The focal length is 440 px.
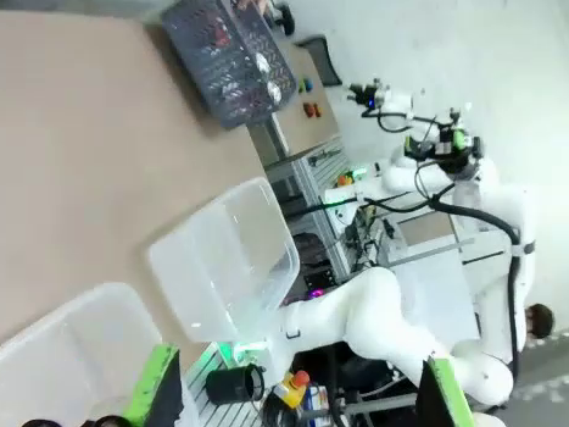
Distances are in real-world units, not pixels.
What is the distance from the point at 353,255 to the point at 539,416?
211.3cm

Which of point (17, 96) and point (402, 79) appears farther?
point (402, 79)

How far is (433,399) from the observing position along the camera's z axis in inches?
4.81

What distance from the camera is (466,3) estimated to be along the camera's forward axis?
3.143 meters

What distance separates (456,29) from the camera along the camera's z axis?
322.5 centimetres

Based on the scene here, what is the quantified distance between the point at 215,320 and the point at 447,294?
1.648 meters

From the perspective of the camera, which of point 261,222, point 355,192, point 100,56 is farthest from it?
point 355,192

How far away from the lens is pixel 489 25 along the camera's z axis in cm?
312.7

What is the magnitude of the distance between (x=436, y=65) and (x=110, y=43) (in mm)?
3201

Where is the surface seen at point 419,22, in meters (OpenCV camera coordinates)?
(1.107, -1.587, 3.309)

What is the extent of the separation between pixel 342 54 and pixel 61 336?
11.674ft

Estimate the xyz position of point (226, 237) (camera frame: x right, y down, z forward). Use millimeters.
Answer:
(-115, 46, 867)

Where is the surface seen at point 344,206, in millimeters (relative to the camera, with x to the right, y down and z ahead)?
(284, -34, 2091)

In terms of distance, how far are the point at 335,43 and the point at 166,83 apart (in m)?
3.072

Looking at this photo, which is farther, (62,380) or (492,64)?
(492,64)

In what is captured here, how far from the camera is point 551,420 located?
103.49 inches

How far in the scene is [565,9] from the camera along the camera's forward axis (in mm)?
2761

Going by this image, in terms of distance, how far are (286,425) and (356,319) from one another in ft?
1.397

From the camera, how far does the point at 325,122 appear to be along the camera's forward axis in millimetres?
2699

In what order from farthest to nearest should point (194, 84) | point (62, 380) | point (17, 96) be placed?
point (194, 84)
point (17, 96)
point (62, 380)

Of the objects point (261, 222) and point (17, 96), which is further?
point (261, 222)

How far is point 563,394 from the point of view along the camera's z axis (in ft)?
9.223

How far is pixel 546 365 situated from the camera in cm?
322.6
